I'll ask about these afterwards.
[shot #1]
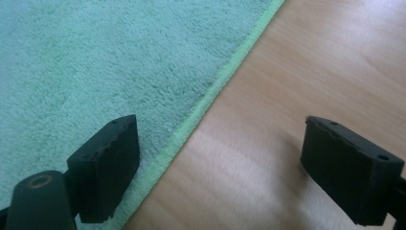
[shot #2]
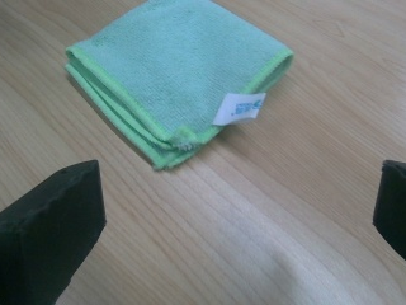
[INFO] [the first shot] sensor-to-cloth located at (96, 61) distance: 11 cm.
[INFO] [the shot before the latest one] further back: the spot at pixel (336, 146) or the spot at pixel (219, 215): The spot at pixel (219, 215).
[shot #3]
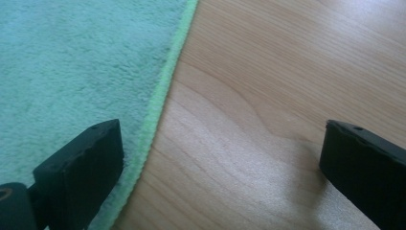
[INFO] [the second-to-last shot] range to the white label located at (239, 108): 17 cm.
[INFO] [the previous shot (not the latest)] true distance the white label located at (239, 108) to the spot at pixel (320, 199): 7 cm.
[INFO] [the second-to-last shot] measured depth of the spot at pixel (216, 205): 16 cm.
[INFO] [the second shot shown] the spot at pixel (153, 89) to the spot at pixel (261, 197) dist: 10 cm.
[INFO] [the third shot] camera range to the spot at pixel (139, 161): 10 cm.
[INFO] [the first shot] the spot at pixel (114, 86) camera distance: 10 cm.
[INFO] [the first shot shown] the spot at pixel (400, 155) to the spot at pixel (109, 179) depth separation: 4 cm.
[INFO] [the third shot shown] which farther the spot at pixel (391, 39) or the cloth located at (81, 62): The spot at pixel (391, 39).
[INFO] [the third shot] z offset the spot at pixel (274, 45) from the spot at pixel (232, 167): 3 cm.
